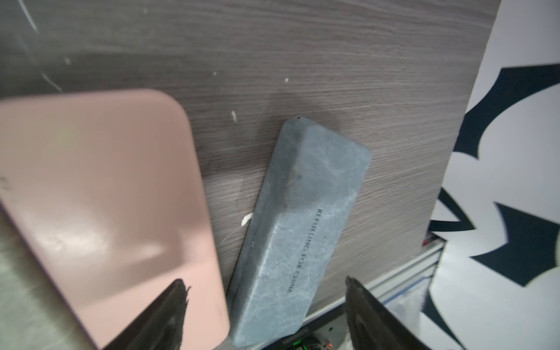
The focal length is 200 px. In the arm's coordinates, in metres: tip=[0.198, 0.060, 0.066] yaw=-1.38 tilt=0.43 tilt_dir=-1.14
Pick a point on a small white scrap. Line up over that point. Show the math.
Small white scrap: at (248, 216)
Spot straight below the gripper: (241, 222)
Offset right in the image ≈ 0.006 m
Offset up in the image ≈ 0.003 m
Image right, in the arm's axes = (cos(yaw), sin(yaw)) = (cos(-1.38), sin(-1.38)) = (0.190, -0.982)
Image up, in the arm's axes = (-sin(yaw), cos(yaw)) = (0.982, 0.190)
Move = offset right · image right + offset up · image up = 0.006 · (0.190, -0.982) + 0.003 · (0.982, 0.190) = (0.004, -0.005) m
Goal = tip + move = (0.198, 0.060) + (0.004, -0.005) = (0.202, 0.055) m
Distance to move = √(0.004² + (-0.005)²) = 0.006 m
Lined up to begin with (within 0.02 m)? 0.006 < 0.02, so yes
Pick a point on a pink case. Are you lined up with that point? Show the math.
Pink case: at (103, 199)
Spot straight below the gripper: (241, 222)
Offset right in the image ≈ -0.060 m
Offset up in the image ≈ 0.047 m
Image right, in the arm's axes = (cos(yaw), sin(yaw)) = (cos(-1.38), sin(-1.38)) = (0.190, -0.982)
Image up, in the arm's axes = (-sin(yaw), cos(yaw)) = (0.982, 0.190)
Move = offset right · image right + offset up · image up = -0.060 · (0.190, -0.982) + 0.047 · (0.982, 0.190) = (0.035, 0.068) m
Goal = tip + move = (0.198, 0.060) + (0.035, 0.068) = (0.233, 0.128) m
Distance to move = √(0.035² + 0.068²) = 0.076 m
Lined up (within 0.02 m)? 0.076 ≥ 0.02, so no
